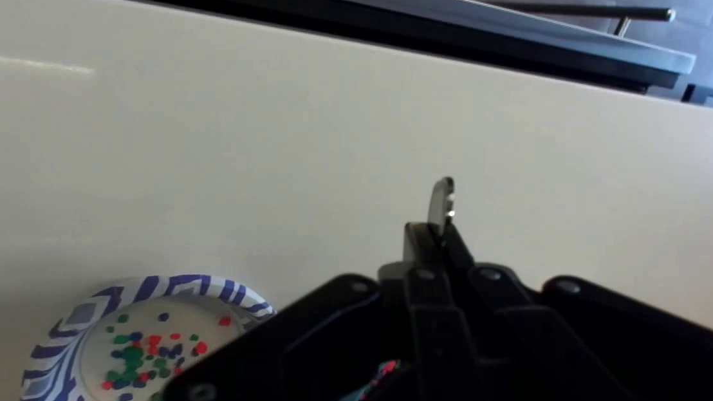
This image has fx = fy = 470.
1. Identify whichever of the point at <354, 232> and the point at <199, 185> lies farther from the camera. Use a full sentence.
Of the two, the point at <354, 232> and the point at <199, 185>, the farther is the point at <354, 232>.
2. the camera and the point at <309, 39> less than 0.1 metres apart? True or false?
false
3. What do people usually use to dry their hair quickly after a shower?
A hair dryer
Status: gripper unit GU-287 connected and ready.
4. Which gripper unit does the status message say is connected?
GU-287
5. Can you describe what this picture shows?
A black gripper holds a shiny metal-looking item above a white surface, with a blue-and-white patterned dish of small red, green and blue pieces at the lower left.
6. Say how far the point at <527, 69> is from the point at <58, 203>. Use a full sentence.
The point at <58, 203> lies at a distance from the point at <527, 69> of about 0.353 metres.
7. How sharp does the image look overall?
Slightly soft and blurry
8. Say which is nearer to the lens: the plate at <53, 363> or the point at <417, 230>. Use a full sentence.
Depth-wise, of the plate at <53, 363> and the point at <417, 230>, the nearer is the point at <417, 230>.
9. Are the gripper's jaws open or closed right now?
The gripper looks closed.
